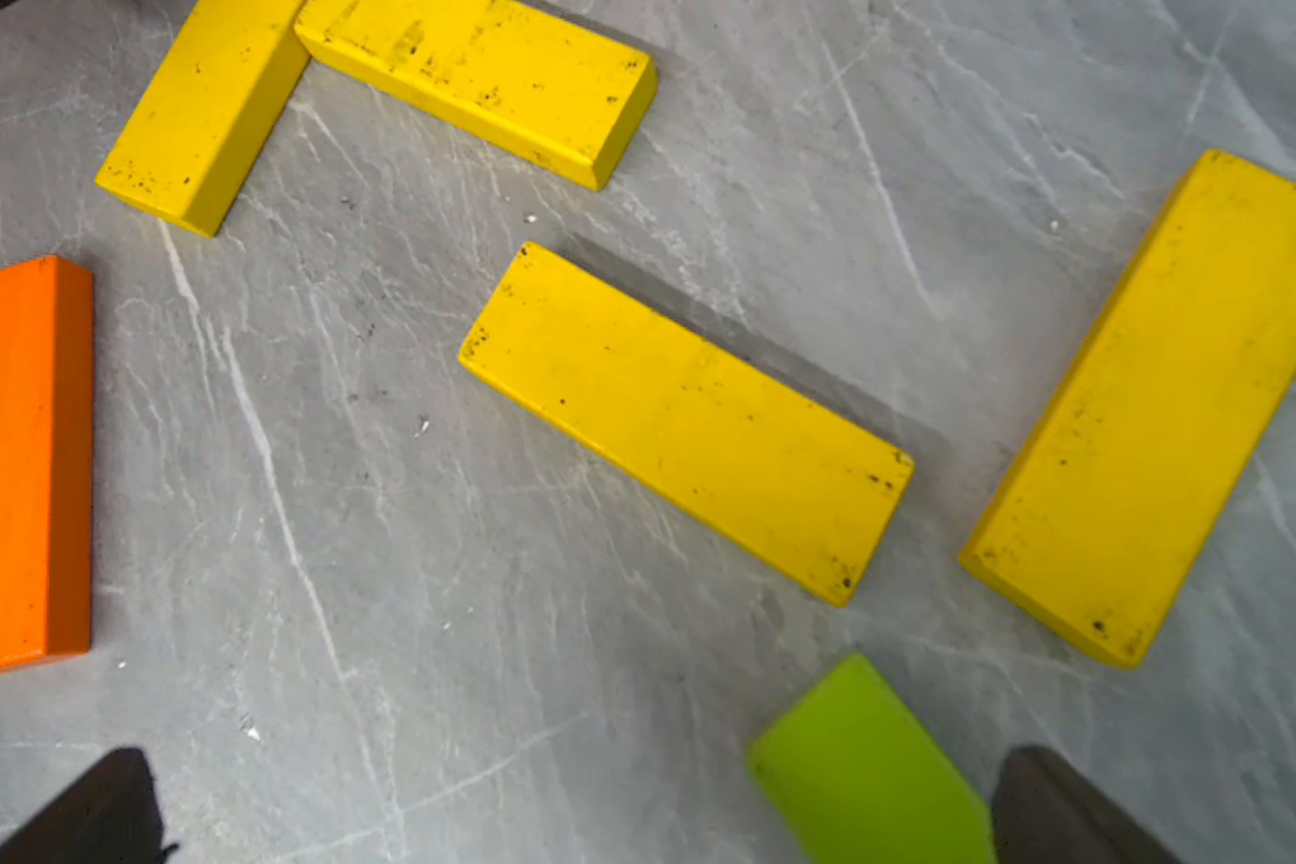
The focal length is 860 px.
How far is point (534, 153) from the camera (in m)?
0.20
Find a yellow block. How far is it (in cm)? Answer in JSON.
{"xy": [1113, 492], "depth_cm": 15.4}
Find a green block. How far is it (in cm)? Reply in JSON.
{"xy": [884, 815], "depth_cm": 14.7}
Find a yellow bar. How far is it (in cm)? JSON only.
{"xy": [487, 62], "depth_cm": 20.4}
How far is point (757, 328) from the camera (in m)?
0.19
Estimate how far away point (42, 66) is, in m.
0.25
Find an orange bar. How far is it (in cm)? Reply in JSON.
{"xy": [12, 614], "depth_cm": 18.7}
